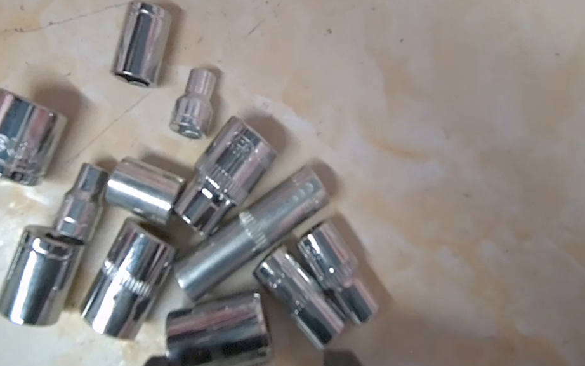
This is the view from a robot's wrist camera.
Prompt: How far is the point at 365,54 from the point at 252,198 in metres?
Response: 0.053 m

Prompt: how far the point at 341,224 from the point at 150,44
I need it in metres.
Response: 0.074 m

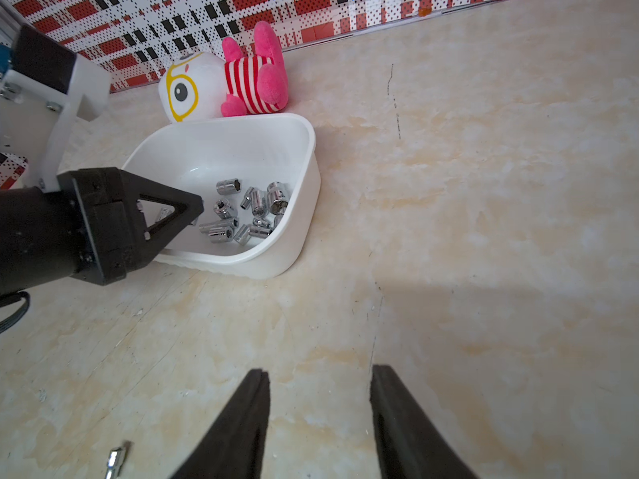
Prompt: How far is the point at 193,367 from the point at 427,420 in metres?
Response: 0.238 m

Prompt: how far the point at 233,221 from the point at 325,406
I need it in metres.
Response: 0.203 m

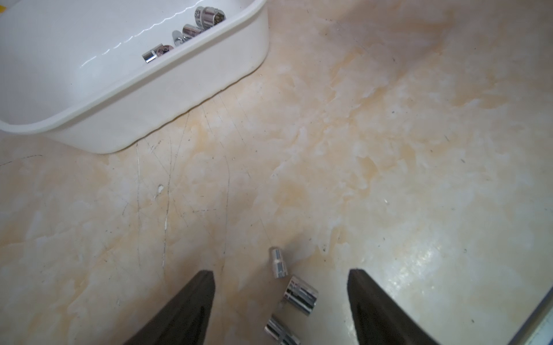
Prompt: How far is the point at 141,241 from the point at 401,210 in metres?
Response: 0.221 m

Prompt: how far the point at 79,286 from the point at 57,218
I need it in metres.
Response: 0.068 m

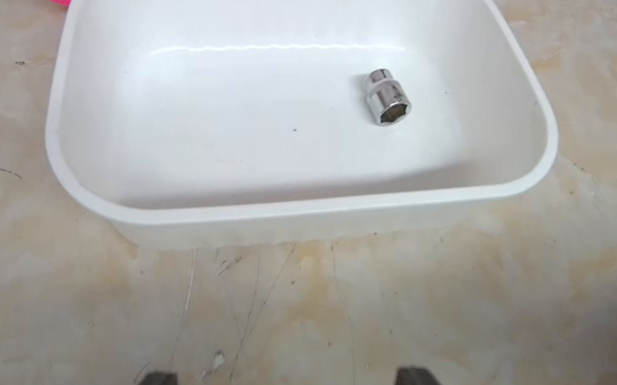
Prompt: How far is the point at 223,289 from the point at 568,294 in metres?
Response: 0.194 m

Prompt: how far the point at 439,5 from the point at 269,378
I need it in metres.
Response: 0.239 m

